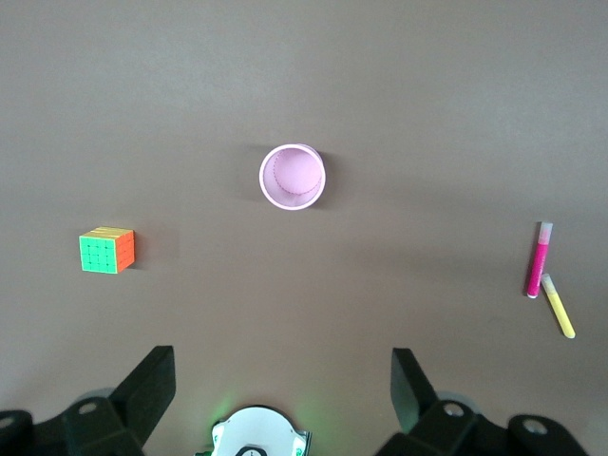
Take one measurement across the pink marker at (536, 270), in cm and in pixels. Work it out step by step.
Real size ~ 13.0 cm
Opposite edges: (531, 298), (547, 222)
Size in pixels = sqrt((547 - 531)**2 + (298 - 222)**2) = 78 px
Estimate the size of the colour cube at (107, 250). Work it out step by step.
Real size ~ 7.9 cm
Opposite edges: (107, 227), (107, 273)
Size in pixels = 273 - 227 = 46 px
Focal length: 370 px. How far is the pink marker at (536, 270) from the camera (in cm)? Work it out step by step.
Depth = focal length * real size / size in pixels = 370 * 13.0 / 78 = 61.7 cm
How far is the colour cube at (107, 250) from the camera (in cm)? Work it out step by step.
Depth = focal length * real size / size in pixels = 370 * 7.9 / 46 = 63.5 cm
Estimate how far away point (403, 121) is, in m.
0.566
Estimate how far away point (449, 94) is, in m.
0.551
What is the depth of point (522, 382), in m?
0.673
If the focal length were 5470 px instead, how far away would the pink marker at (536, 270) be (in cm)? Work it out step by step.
Depth = focal length * real size / size in pixels = 5470 * 13.0 / 78 = 911.7 cm
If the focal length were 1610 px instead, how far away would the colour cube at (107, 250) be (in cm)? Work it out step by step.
Depth = focal length * real size / size in pixels = 1610 * 7.9 / 46 = 276.5 cm
